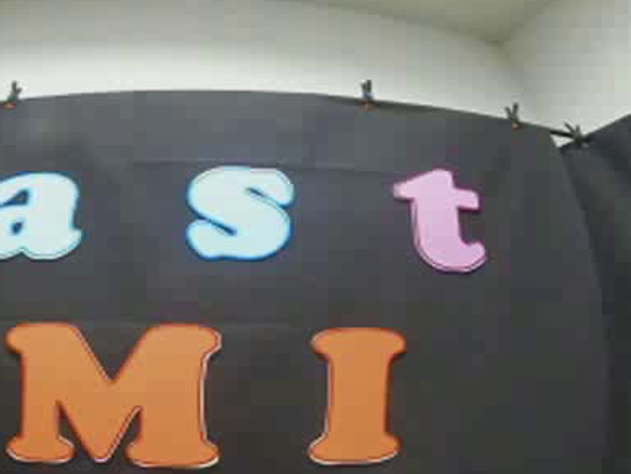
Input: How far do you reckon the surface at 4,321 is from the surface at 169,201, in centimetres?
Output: Approximately 40.1 centimeters.
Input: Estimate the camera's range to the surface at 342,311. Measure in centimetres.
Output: Approximately 95.6 centimeters.
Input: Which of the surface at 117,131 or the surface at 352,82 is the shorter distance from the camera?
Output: The surface at 117,131.
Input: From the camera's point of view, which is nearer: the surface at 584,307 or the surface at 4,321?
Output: The surface at 4,321.
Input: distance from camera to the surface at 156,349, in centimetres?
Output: Approximately 86.8 centimeters.
